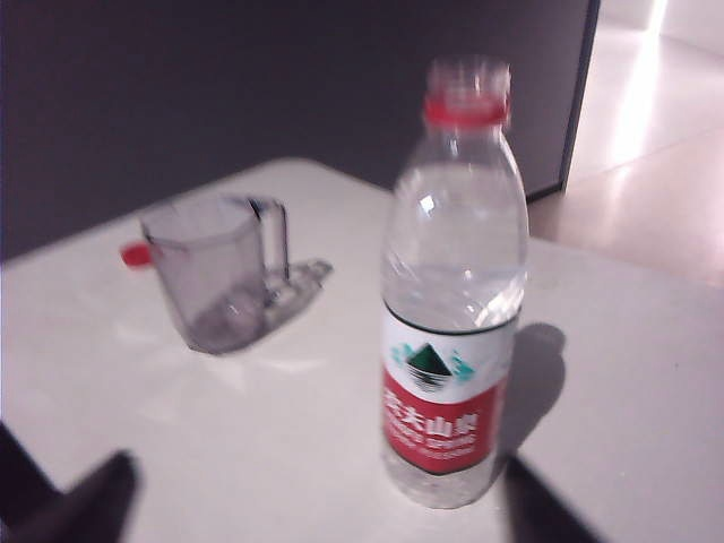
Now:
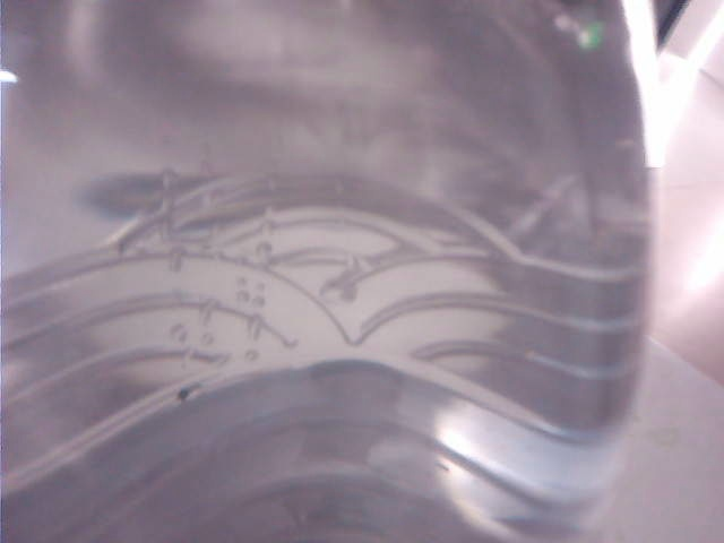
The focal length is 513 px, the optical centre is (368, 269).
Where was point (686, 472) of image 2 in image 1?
[567, 298]
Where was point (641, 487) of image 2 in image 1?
[536, 310]
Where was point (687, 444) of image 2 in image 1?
[570, 285]
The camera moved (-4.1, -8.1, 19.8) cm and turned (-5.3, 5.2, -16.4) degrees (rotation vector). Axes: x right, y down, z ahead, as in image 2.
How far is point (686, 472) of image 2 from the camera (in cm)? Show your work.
In image 1: (567, 298)
Lens distortion: small
Corrected for the turn = (567, 298) rotated by (5.3, -5.2, 16.4) degrees = (506, 298)
Disparity in x = 506 - 686 = -180 px
Pixels from centre = 506 - 368 = 138 px
Depth = (focal length * move right - pixels from centre * move ahead) / disparity = (513 * (-4.1) - 138 * 19.8) / (-180) = (-2103.3 - 2732.4) / (-180) = -4835.7 / (-180) = 26.9 cm
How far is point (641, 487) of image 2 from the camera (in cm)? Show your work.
In image 1: (536, 310)
Lens distortion: small
Corrected for the turn = (536, 310) rotated by (5.3, -5.2, 16.4) degrees = (474, 300)
Disparity in y = 300 - 487 = -187 px
Pixels from centre = 300 - 269 = 31 px
Depth = (focal length * move down - pixels from centre * move ahead) / disparity = (513 * (-8.1) - 31 * 19.8) / (-187) = (-4155.3 - 613.8) / (-187) = -4769.1 / (-187) = 25.5 cm
